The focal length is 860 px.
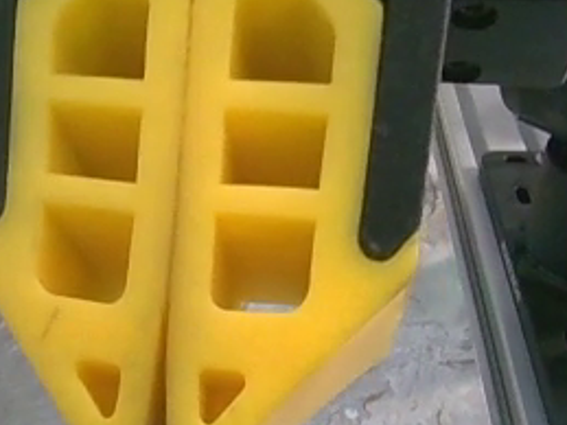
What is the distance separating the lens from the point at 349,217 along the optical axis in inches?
3.53

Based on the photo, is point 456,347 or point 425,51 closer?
point 425,51

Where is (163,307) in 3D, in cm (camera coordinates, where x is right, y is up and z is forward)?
(-1.3, -1.0, 9.1)

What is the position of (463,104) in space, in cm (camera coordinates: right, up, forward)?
(10.9, 6.7, 56.7)

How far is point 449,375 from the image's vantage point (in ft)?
1.216

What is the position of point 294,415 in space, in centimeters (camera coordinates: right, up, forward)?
(0.1, -2.2, 9.4)

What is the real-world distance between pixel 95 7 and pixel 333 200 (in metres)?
0.034

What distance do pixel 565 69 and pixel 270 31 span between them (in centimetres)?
7.0

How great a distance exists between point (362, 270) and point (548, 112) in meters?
0.282

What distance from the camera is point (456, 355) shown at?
1.245 feet

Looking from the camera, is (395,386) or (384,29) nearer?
(384,29)

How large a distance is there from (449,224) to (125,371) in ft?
1.257

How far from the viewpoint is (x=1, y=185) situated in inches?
3.63

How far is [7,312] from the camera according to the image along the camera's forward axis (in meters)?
0.092

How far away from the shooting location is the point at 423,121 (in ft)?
0.293

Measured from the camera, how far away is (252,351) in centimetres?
9.0

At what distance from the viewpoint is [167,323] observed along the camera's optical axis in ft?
0.301

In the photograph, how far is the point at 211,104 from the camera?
0.089 m

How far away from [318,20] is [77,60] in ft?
0.092
